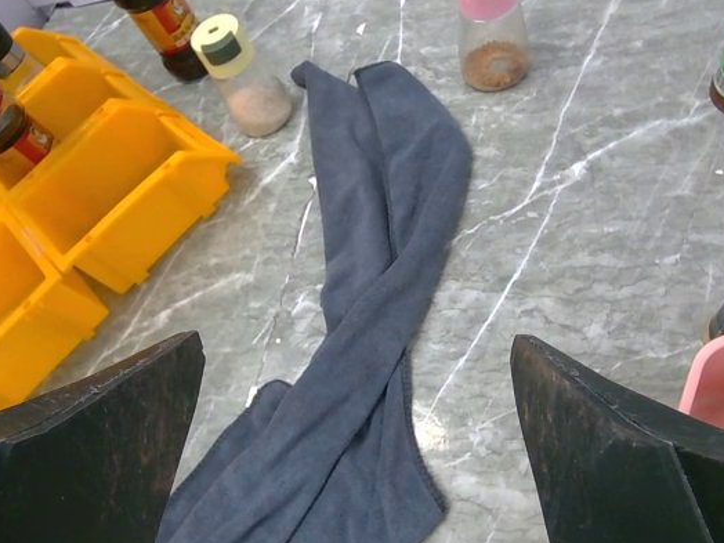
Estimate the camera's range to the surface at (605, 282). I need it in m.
0.394
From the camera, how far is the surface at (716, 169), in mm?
408
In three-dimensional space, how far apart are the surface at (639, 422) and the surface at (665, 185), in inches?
15.5
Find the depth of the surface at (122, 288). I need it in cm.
51.0
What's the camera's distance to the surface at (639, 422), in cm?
8.3
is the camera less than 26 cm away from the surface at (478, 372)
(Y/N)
N.
